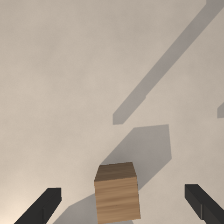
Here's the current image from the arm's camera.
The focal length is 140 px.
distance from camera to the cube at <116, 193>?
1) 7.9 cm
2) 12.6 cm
2

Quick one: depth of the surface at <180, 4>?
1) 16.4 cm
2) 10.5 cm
1

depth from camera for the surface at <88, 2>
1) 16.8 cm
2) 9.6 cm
1

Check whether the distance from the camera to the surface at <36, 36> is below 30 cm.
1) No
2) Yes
2

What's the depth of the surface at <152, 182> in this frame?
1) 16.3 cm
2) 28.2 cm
1

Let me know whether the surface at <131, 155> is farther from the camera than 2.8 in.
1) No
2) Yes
2

